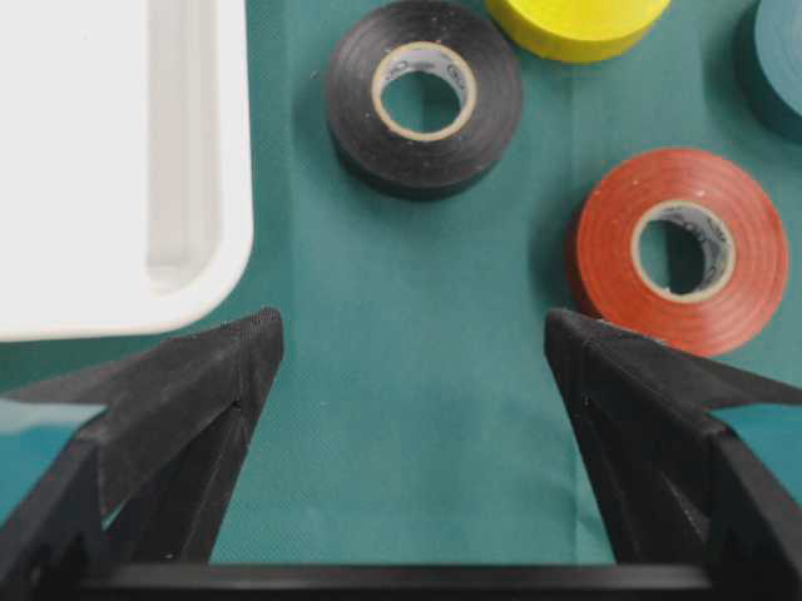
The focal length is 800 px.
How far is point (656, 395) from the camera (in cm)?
10.8
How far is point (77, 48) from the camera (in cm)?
29.3
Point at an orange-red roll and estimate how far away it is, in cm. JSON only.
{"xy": [692, 188], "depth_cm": 27.9}
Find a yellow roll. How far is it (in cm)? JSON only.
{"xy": [564, 30], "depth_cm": 28.7}
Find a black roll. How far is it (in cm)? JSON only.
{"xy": [439, 38], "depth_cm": 28.3}
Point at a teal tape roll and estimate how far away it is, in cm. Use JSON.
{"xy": [770, 38], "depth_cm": 29.3}
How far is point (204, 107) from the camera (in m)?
0.269
